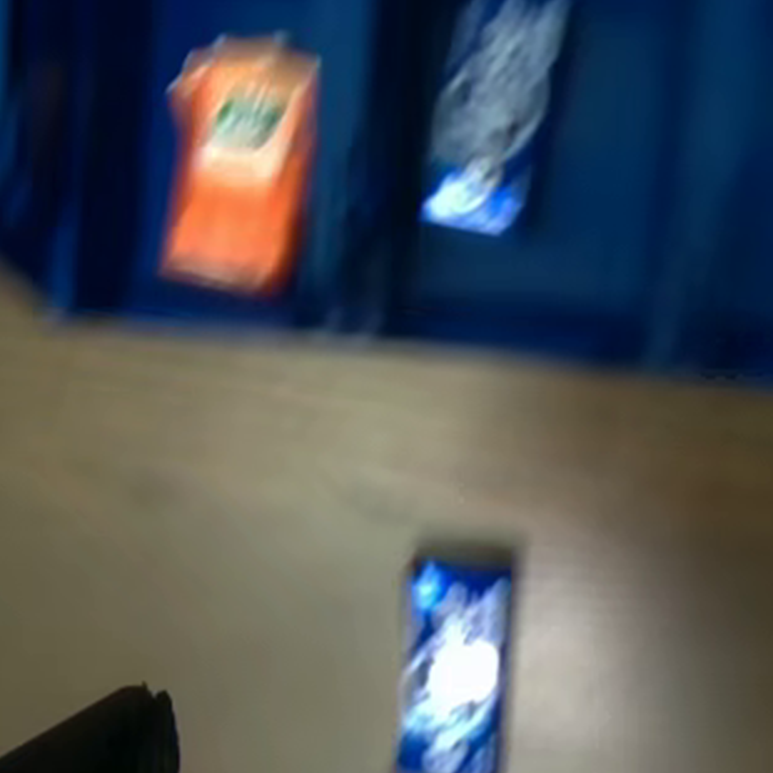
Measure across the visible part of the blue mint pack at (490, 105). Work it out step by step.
Physical size ~ 3.5 cm
Endpoints: (440, 95), (545, 117)
Size in pixels = sqrt((545 - 440)**2 + (117 - 95)**2) = 107 px
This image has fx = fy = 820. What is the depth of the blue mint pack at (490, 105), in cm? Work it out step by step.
Depth = focal length * physical size / size in pixels = 820 * 3.5 / 107 = 26.8 cm
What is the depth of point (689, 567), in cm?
29.2
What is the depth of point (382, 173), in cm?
24.4
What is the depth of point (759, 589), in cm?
29.1
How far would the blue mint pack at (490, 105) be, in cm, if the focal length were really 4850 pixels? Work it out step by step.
Depth = focal length * physical size / size in pixels = 4850 * 3.5 / 107 = 158.6 cm
